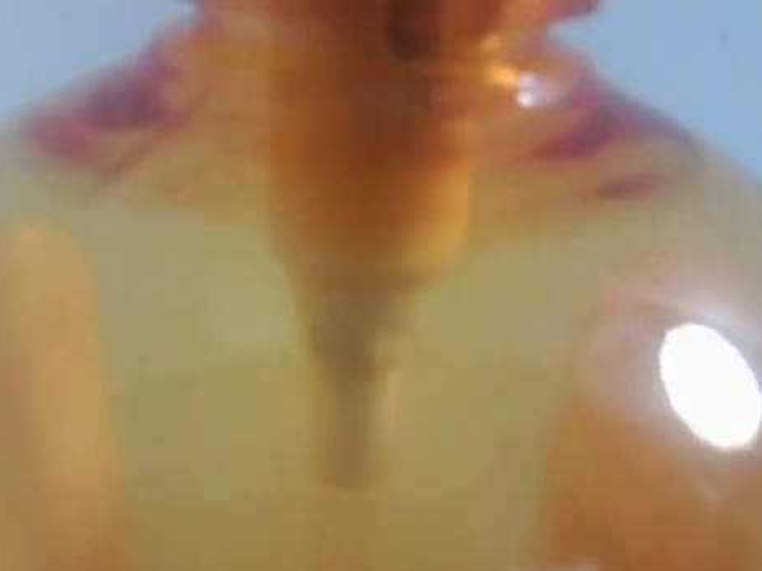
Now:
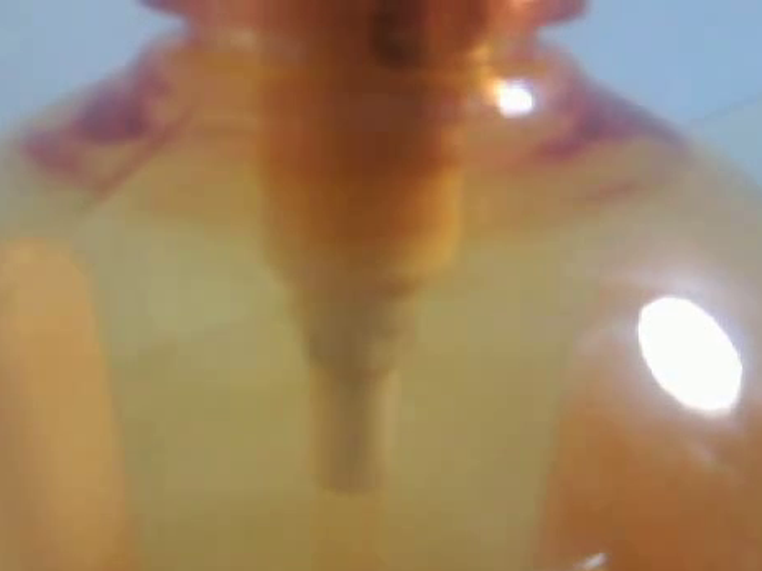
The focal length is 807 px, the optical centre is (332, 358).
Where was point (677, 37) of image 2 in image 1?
out of view
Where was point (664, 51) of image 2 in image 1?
out of view
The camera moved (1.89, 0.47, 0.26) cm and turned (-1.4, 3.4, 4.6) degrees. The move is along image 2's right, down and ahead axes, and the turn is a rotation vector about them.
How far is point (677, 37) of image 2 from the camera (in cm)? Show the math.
Same point in image 1: out of view, so can't triangulate
Depth ~ 43.3 cm
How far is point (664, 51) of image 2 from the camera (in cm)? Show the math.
Same point in image 1: out of view, so can't triangulate
Depth ~ 43.6 cm
